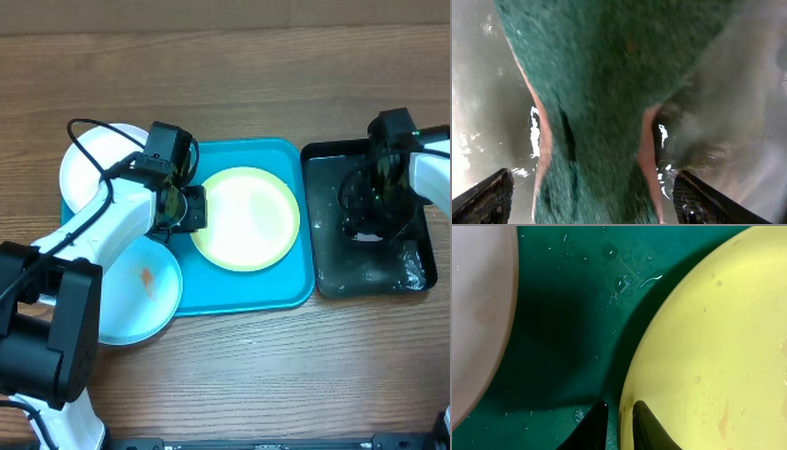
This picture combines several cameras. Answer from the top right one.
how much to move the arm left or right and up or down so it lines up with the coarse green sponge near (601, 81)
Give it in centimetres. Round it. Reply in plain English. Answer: Jog 0 centimeters to the right and 5 centimeters up.
